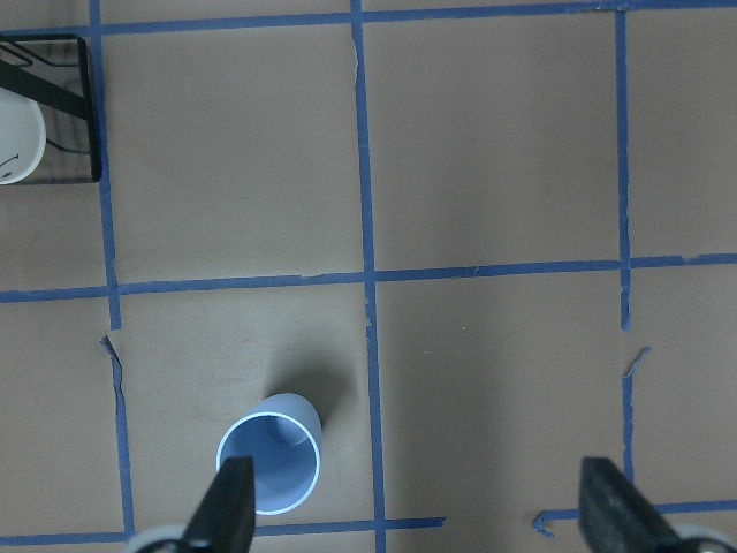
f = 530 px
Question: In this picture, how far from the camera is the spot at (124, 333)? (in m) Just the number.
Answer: 0.501

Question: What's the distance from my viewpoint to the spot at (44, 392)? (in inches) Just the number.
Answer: 19.8

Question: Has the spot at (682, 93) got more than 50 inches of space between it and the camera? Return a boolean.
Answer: false

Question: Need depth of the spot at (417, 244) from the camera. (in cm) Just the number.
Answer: 49.8

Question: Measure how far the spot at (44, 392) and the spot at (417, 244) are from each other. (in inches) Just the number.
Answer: 14.9

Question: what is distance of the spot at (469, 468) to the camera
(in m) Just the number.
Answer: 0.509

